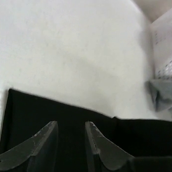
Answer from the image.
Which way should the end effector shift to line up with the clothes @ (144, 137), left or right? Looks like right.
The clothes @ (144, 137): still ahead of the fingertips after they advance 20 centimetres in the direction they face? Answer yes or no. No
